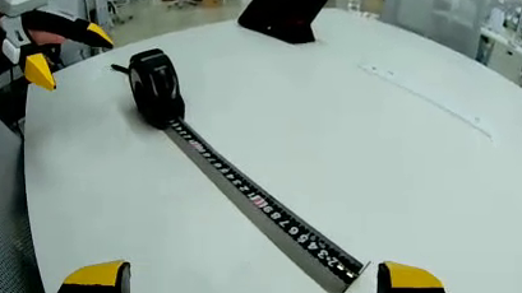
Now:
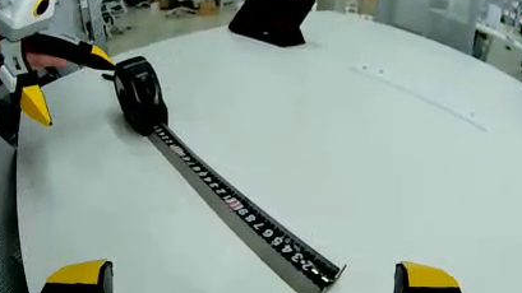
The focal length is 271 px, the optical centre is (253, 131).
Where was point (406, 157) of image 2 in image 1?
[417, 158]
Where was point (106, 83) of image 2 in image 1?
[119, 75]
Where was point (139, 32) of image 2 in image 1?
[141, 22]
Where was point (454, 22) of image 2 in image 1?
[459, 25]
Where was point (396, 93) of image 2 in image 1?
[405, 95]
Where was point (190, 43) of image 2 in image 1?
[200, 36]
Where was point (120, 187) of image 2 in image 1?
[137, 182]
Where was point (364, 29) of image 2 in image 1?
[371, 29]
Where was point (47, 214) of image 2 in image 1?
[59, 209]
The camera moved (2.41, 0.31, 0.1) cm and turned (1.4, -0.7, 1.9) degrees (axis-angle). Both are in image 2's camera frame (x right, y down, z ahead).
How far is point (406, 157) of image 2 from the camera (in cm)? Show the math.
In image 1: (417, 158)
Lens distortion: too large to triangulate
Depth by eye ≈ 27.7 cm
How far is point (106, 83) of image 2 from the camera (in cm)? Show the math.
In image 1: (119, 75)
Lens distortion: too large to triangulate
Depth by eye ≈ 45.3 cm
